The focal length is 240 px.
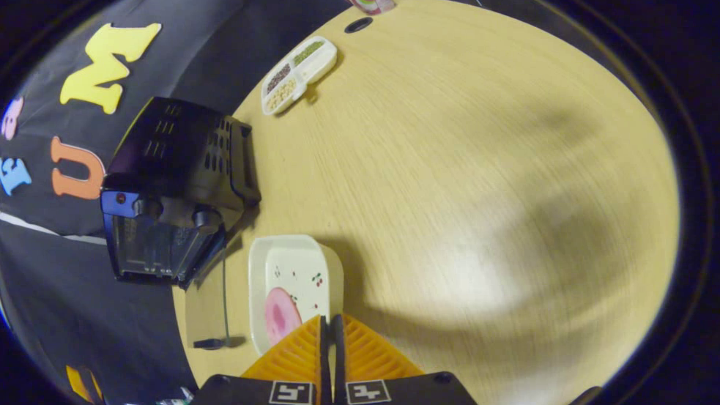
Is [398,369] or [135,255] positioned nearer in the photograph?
[398,369]

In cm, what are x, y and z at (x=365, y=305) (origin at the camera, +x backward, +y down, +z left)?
(-16.0, 8.5, -0.6)

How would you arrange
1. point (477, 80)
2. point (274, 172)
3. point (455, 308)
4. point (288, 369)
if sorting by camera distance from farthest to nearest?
1. point (274, 172)
2. point (477, 80)
3. point (455, 308)
4. point (288, 369)

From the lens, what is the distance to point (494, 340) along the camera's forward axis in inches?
3.93

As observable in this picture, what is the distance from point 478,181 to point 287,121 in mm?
258

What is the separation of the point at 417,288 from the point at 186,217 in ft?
0.856

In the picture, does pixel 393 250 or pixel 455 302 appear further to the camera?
pixel 393 250

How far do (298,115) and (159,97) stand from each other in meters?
0.257

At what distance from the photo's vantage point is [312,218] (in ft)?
0.713

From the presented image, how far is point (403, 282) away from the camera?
14.8 centimetres

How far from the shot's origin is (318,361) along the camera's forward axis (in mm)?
83

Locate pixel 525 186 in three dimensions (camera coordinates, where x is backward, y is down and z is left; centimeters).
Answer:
(-11.7, -1.4, -10.2)

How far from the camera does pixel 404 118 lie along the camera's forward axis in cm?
18.1

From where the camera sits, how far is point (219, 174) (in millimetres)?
258

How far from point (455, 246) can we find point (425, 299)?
0.043 m

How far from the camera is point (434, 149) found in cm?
16.0

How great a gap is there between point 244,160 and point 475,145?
1.076ft

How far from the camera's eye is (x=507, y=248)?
4.56 inches

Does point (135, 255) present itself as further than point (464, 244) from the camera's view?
Yes

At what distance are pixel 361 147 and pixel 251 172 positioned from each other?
0.205 metres

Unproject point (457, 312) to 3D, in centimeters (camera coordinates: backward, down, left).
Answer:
(-12.1, 7.3, -6.2)

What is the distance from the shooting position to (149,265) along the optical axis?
325 mm

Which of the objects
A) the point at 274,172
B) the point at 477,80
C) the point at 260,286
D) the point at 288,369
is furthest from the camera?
the point at 274,172
